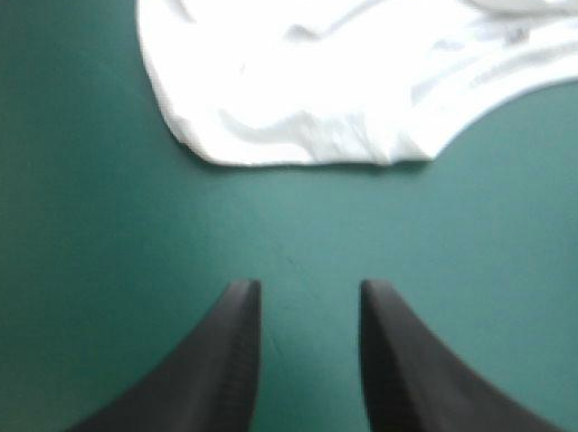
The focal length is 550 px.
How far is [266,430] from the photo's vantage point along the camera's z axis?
0.270 meters

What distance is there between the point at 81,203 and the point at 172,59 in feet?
0.300

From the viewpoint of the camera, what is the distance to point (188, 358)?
87mm

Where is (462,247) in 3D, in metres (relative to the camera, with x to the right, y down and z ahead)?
(0.091, 0.016, 0.291)

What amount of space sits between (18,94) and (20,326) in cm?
12.3

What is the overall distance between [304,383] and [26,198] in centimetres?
16.9

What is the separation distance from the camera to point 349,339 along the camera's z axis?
279 millimetres

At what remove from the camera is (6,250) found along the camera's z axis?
285 mm

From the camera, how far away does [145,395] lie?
7.7 cm

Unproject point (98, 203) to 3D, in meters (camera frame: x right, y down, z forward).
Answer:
(-0.098, -0.007, 0.291)

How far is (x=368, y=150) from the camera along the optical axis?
0.982ft

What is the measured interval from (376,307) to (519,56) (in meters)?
0.264

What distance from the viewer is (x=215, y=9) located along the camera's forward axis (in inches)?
12.25

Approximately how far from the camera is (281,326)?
0.919ft

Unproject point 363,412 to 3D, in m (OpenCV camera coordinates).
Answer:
(0.036, 0.094, 0.272)

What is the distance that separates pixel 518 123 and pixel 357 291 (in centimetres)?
13.3

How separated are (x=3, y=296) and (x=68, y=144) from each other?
0.268 feet

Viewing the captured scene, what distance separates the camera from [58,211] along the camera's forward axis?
290 mm
